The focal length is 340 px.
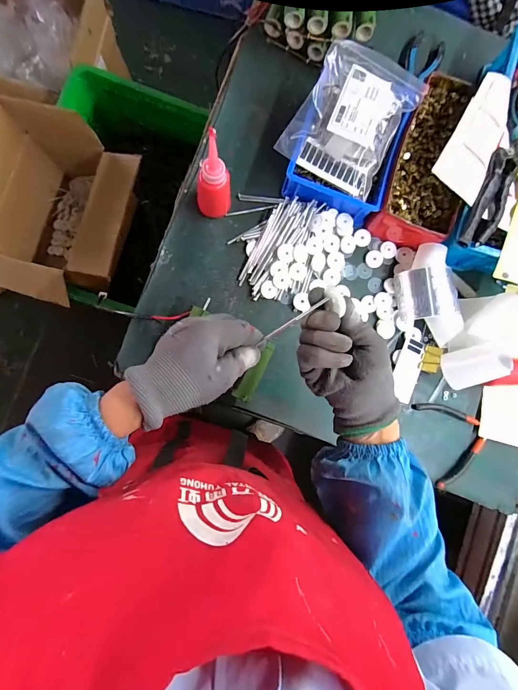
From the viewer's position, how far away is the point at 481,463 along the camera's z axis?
54.0cm

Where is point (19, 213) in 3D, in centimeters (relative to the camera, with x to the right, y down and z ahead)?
(-60.2, -33.0, 86.1)

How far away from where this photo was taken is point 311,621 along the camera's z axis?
157 millimetres

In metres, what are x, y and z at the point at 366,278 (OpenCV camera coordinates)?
(0.173, -0.108, 0.553)

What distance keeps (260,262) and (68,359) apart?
1048 mm

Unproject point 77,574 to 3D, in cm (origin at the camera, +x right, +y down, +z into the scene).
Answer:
(-9.4, 11.9, 17.7)

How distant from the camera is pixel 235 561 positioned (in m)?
0.19

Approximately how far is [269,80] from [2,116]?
615 millimetres

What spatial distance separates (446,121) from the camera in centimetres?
53.6

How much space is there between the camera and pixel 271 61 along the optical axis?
55.7 centimetres

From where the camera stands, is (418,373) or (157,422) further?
(418,373)

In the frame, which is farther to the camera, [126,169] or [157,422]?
[126,169]

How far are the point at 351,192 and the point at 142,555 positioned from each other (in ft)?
1.65

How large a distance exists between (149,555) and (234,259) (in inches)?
16.63

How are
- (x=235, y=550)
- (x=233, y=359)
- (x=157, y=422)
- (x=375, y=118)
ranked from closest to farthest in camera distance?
(x=235, y=550) → (x=157, y=422) → (x=233, y=359) → (x=375, y=118)

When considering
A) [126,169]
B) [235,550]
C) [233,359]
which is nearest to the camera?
[235,550]

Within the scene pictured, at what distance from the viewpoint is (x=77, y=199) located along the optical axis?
96.3 centimetres

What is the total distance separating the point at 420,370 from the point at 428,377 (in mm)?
20

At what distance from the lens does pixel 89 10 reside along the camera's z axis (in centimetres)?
90.0

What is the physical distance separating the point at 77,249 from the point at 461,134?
758 millimetres

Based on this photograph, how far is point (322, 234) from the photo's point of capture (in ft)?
1.75

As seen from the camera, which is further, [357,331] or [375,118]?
[375,118]

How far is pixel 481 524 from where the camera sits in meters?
0.62
